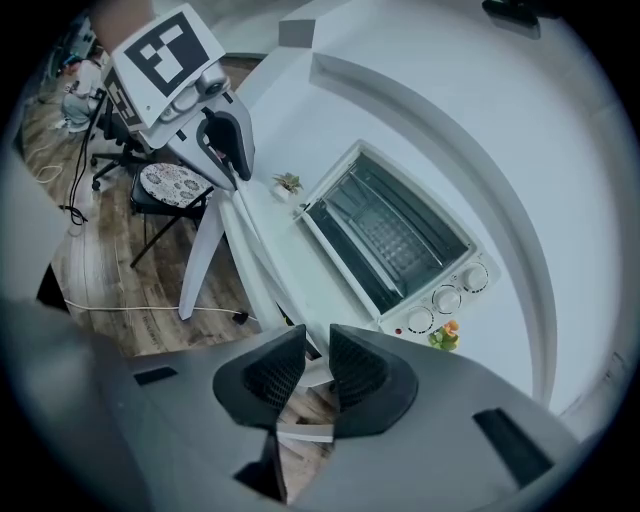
Estimate the camera's range to the toaster oven seen at (440,300). Answer in cm. No need to be exact. Say it as you would aloud. twenty-two centimetres
In the actual world, the toaster oven seen at (440,300) is how far from pixel (316,135), in cm? No need to be exact. Say it as you would aloud. ninety-five centimetres
From this vantage point, how far off is pixel (316,135), in cm? No need to be exact. Say it as you would aloud. seventy-four centimetres
Could you tell me how far apart pixel (318,158) and pixel (206,236) really are, in cm? No need to be exact. Say it as you would aloud. seventy centimetres
